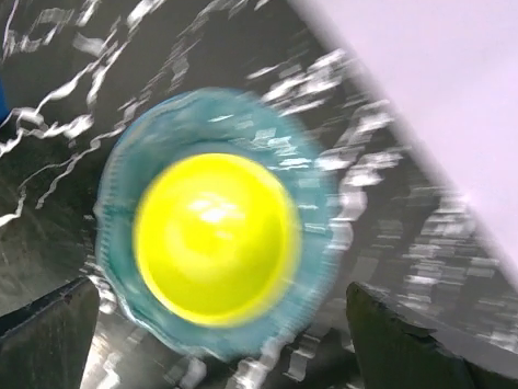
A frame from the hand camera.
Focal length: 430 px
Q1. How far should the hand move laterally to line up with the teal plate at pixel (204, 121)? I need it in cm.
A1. 1.9 centimeters left

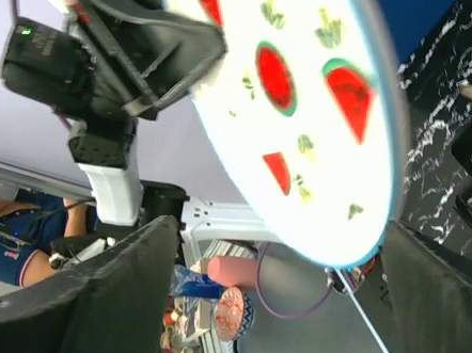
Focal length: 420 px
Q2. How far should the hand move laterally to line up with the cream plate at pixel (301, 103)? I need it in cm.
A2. 1.2 centimeters right

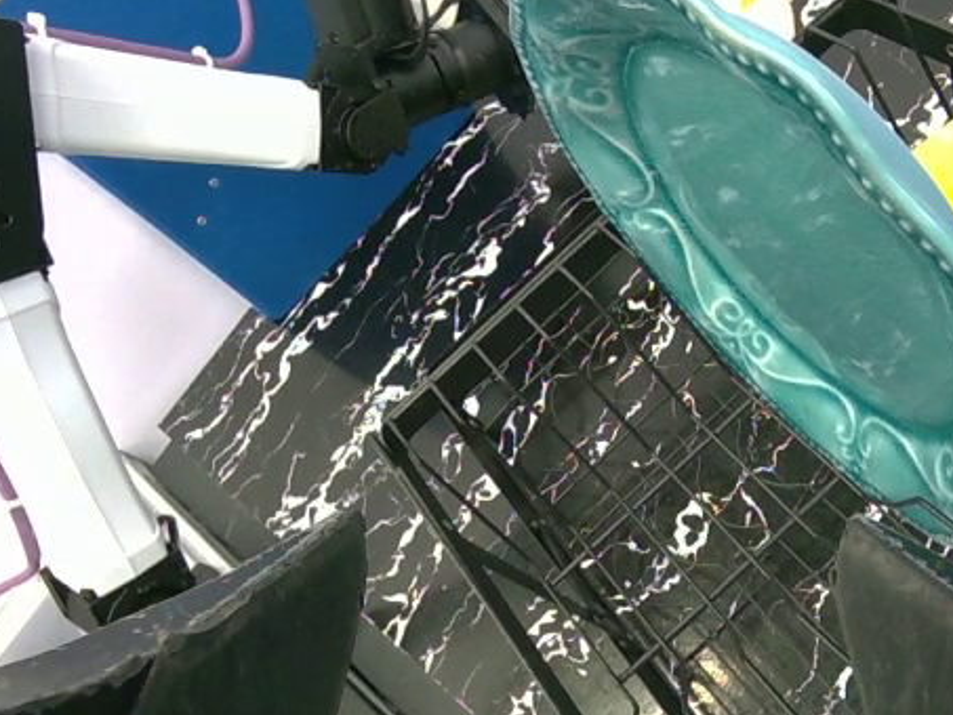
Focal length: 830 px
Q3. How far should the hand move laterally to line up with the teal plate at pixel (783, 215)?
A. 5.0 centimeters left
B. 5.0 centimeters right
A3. B

